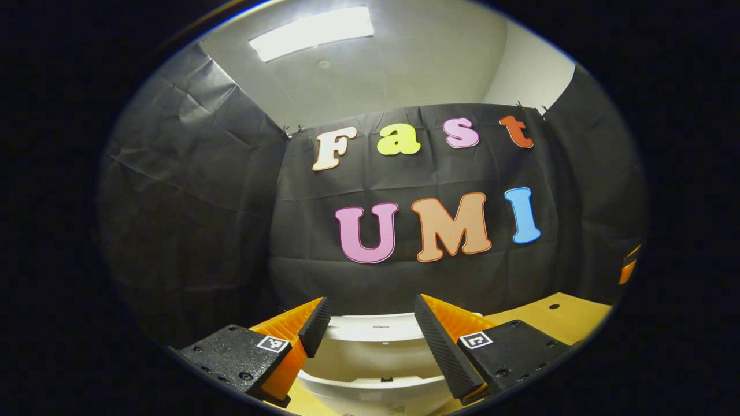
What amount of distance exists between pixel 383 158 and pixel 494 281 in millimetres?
831

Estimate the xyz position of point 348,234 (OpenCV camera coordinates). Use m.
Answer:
(-0.098, 0.130, 0.810)

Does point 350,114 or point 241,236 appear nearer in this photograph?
point 241,236

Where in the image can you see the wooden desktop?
[569,318]

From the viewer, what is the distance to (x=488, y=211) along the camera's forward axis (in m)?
0.667

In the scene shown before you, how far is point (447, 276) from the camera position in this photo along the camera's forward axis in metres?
0.658

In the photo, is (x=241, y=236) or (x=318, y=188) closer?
(x=241, y=236)

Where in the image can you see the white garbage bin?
[378, 369]

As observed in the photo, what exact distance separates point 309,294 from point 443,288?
63.0 cm

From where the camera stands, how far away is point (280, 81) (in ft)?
4.113

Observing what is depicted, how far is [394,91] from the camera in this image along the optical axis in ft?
5.133

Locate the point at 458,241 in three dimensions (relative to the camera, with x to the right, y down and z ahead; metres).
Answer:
(0.363, 0.150, 0.678)

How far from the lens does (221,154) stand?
539mm

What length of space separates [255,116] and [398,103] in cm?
161.1

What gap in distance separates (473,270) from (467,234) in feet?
0.565

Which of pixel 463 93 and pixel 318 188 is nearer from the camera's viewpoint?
pixel 318 188

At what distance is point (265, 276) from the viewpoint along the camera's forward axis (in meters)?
0.794

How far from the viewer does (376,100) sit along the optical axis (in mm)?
1702

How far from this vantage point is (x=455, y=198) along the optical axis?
722 millimetres
